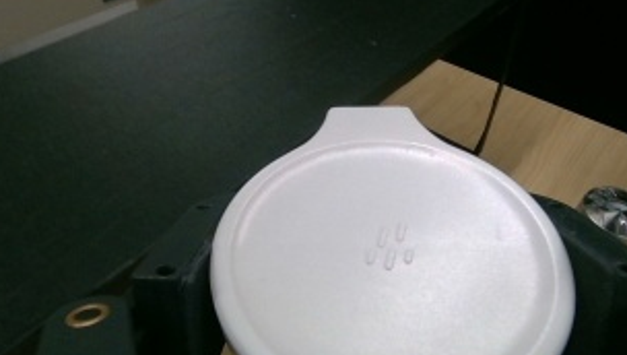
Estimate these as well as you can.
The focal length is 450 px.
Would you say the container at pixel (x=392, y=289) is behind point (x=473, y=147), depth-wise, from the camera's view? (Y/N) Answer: N
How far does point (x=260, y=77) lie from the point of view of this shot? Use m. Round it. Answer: Point (x=260, y=77) sits 0.24 metres from the camera.
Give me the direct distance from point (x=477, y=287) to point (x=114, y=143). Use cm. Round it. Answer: Measured point to point, point (x=477, y=287) and point (x=114, y=143) are 18 centimetres apart.
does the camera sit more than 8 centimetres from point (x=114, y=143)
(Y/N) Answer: Y
